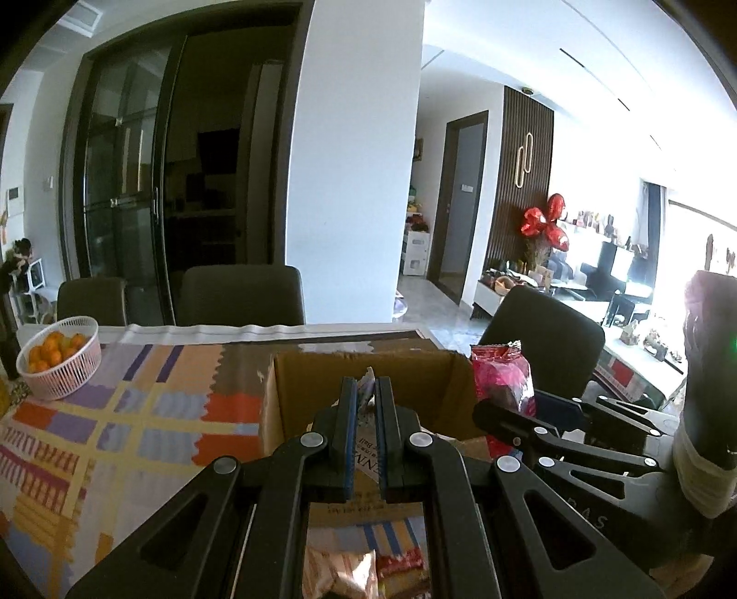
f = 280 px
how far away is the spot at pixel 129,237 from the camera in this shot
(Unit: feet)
3.9
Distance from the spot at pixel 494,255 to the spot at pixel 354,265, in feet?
5.3
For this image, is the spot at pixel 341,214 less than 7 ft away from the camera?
Yes
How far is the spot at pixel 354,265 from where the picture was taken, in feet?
4.8
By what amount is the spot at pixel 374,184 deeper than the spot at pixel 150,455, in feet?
3.3
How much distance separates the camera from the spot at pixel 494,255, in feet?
8.0
